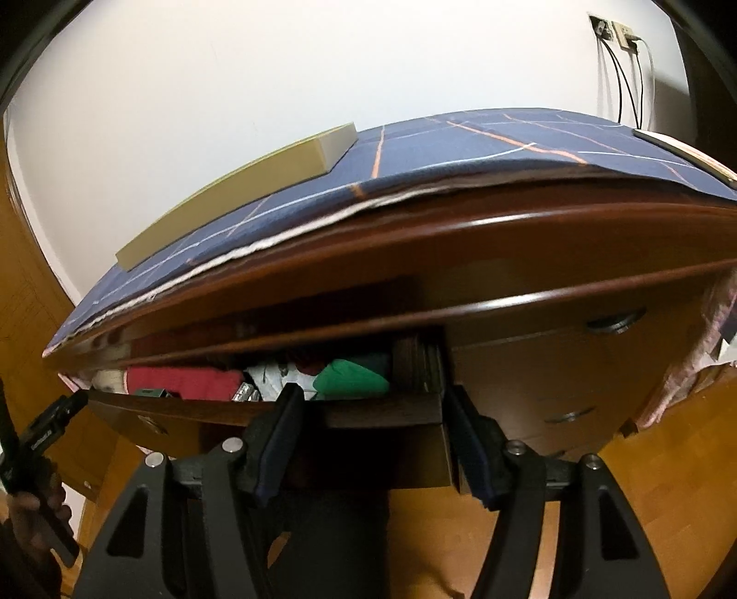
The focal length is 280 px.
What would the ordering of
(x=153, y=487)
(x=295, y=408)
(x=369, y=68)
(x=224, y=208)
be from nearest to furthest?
(x=153, y=487), (x=295, y=408), (x=224, y=208), (x=369, y=68)

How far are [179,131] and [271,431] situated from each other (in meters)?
0.88

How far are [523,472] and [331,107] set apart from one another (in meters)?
0.76

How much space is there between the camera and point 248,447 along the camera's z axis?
75 millimetres

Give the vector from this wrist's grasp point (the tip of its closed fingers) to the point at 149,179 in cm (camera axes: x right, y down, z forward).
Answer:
(-70.4, -47.1, 49.8)

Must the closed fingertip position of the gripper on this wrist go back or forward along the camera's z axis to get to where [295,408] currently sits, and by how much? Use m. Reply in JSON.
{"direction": "back", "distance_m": 0.028}

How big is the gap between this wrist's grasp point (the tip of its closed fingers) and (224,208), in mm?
197

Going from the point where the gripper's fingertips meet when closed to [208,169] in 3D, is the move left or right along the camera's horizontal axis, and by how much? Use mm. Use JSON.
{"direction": "left", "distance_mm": 466}

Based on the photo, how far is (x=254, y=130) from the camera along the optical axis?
587 millimetres

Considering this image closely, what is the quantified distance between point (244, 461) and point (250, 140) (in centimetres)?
78.9

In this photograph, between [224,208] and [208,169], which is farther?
[208,169]

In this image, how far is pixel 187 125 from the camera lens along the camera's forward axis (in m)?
0.54

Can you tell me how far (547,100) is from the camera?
48.3 centimetres

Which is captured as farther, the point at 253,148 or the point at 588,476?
the point at 253,148

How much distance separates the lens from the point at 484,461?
0.232 feet

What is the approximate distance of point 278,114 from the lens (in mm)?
564

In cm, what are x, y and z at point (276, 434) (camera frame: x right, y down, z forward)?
(-3.0, 3.8, 8.3)

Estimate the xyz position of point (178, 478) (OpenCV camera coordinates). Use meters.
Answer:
(-0.058, 0.049, 0.062)

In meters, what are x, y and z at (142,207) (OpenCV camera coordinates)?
(-0.777, -0.368, 0.691)

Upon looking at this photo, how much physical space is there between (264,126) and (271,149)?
7.0cm

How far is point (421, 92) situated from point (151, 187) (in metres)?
0.84

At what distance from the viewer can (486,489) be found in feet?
0.21

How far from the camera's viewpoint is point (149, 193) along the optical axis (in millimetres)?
662

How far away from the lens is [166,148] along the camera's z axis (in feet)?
1.87

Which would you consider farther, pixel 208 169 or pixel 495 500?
pixel 208 169

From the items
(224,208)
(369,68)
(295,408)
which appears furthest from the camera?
(369,68)

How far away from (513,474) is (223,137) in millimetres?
861
